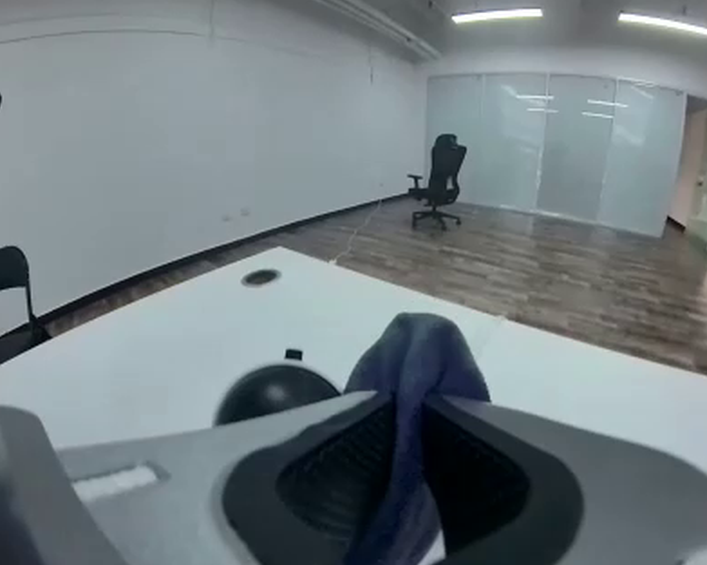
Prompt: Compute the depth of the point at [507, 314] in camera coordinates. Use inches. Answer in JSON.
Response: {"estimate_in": 56.3}

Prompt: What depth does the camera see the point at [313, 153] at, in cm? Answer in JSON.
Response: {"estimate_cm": 298.2}

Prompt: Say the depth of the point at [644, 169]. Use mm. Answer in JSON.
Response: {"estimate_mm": 2130}

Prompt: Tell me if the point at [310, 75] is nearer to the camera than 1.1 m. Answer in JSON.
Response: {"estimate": false}

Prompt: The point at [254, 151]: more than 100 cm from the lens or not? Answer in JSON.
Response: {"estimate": true}

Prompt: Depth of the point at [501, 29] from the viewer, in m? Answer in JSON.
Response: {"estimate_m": 2.591}

